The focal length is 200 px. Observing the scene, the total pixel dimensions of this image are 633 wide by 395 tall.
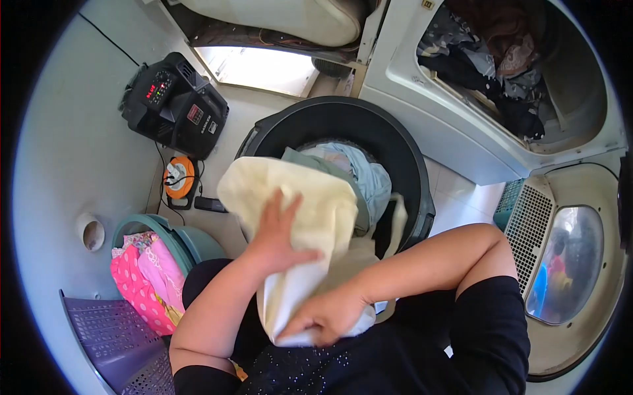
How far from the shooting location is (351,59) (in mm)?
444

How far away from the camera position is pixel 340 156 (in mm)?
716

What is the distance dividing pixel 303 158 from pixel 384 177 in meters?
0.305

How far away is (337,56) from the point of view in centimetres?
44.1

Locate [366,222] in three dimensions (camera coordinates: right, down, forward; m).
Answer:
(0.141, 0.070, 0.683)

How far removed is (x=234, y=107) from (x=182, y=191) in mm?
444

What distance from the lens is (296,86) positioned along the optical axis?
78.5 cm

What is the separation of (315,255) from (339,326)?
0.440 feet

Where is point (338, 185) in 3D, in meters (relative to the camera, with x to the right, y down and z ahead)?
(0.027, -0.032, 0.391)

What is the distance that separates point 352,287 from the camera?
233 mm

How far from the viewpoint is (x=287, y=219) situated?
335mm

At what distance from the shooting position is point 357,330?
252 millimetres

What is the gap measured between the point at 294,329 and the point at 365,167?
590mm

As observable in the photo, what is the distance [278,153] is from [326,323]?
658 mm

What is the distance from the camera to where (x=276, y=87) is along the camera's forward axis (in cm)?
78.6

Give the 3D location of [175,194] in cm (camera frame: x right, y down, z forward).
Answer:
(-63.5, -3.2, 68.8)

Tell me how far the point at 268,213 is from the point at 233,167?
136 mm

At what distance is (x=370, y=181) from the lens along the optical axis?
709mm
